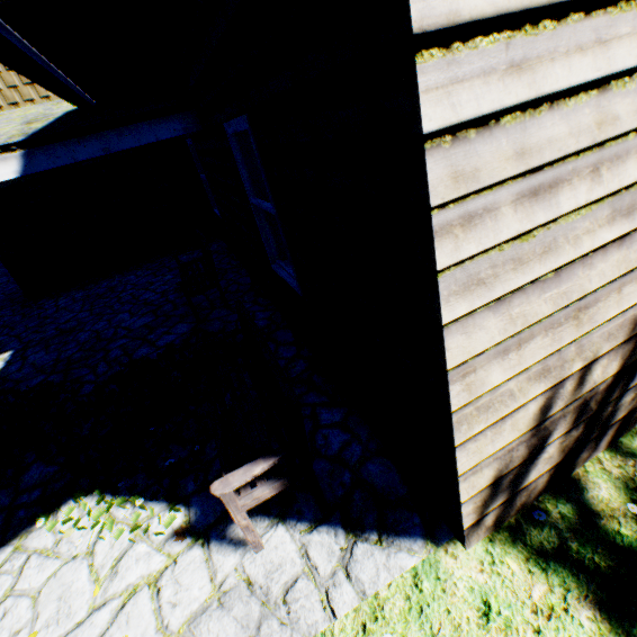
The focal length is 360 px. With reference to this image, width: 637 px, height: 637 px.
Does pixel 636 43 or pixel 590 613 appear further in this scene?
pixel 590 613

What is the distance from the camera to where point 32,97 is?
7.98m

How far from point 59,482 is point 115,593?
1552 millimetres

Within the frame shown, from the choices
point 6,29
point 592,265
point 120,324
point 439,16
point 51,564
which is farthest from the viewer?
point 120,324

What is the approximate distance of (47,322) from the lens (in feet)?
25.2

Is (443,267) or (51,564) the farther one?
(51,564)

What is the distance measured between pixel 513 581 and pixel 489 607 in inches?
7.9

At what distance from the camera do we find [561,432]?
2.12 meters

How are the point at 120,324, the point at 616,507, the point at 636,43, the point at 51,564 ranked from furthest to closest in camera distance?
the point at 120,324
the point at 51,564
the point at 616,507
the point at 636,43

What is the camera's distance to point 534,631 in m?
1.83

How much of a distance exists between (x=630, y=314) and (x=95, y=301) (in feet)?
29.8

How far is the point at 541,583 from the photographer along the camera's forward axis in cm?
197

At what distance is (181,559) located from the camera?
264 centimetres

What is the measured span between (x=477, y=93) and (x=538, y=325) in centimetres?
106

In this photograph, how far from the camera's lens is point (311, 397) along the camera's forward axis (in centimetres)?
369

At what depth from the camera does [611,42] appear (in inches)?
46.3

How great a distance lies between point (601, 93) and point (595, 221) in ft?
1.66

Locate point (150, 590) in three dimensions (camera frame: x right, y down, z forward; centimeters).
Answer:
(-111, 180, 252)

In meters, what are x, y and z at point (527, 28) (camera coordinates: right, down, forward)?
(0.64, -0.89, 1.04)

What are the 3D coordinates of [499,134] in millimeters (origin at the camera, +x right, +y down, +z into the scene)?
(601, -612, 1146)

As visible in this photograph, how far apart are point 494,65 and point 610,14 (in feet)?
1.70

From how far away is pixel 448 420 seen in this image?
1690 millimetres

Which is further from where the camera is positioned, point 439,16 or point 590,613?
point 590,613
